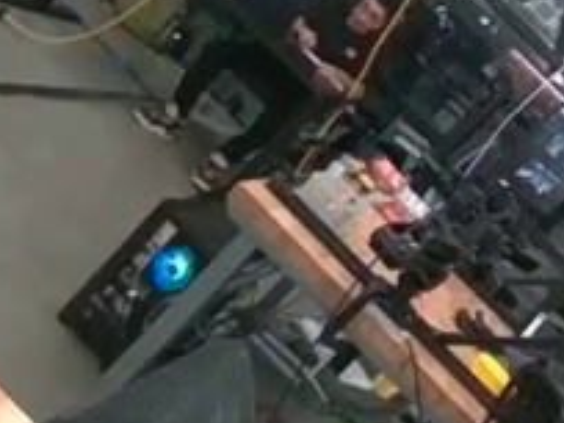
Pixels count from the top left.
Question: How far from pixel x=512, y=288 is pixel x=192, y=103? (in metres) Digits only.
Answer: 2.172

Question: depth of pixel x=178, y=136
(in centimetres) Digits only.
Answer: 463.8

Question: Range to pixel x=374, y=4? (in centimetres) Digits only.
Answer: 451.6

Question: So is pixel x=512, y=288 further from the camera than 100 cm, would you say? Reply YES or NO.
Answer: YES

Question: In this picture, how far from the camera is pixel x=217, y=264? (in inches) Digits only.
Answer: 78.7

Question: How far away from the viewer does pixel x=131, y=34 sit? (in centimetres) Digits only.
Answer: 499.1

